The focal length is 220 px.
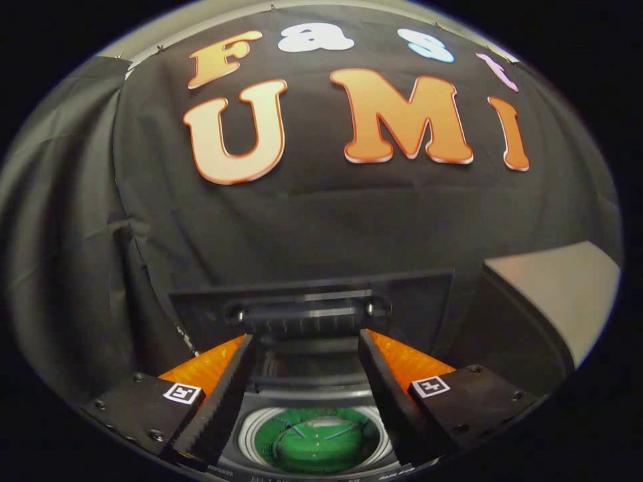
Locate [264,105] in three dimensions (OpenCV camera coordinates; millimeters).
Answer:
(-138, -404, 434)

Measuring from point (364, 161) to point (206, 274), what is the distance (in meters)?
0.611

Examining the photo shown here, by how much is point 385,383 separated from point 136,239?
27.85 inches

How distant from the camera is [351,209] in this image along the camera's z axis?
0.528 meters

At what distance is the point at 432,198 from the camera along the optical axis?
502 mm

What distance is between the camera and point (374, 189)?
50.5 centimetres

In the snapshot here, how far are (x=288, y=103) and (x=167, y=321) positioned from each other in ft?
2.799

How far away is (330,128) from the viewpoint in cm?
45.6

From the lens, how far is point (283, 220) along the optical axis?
55.0 centimetres

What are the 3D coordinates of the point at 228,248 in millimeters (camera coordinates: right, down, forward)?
(-273, 23, 592)

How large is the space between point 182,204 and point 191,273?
0.867ft

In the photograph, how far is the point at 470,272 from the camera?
0.571 m

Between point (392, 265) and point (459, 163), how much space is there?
385 millimetres

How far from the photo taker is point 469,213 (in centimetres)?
50.7

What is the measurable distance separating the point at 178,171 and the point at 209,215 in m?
0.196

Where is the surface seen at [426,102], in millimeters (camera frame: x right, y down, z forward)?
(292, -421, 400)

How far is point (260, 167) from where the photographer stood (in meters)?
0.499

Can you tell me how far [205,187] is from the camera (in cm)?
52.6
